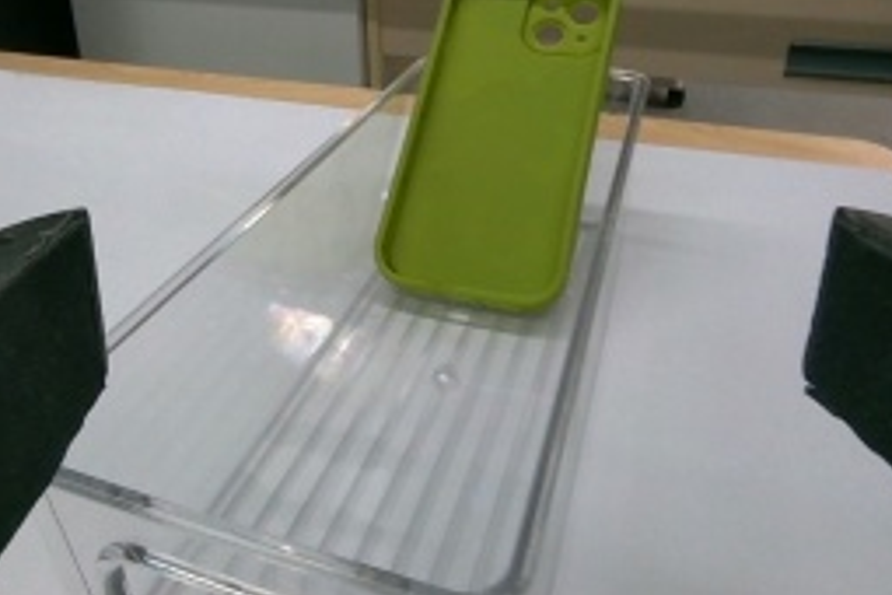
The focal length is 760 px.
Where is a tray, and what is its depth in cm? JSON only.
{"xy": [320, 460], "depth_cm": 22.4}
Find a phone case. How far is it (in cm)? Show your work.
Location: (477, 229)
Edges: (413, 113), (588, 148)
Apparent size = sqrt((588 - 413)^2 + (148 - 113)^2) = 178 px
Actual size: about 7.4 cm
Depth = focal length * actual size / apparent size = 760 * 7.4 / 178 = 31.6 cm
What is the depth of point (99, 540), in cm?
13.3
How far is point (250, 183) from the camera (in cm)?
40.1
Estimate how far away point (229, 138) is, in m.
0.459
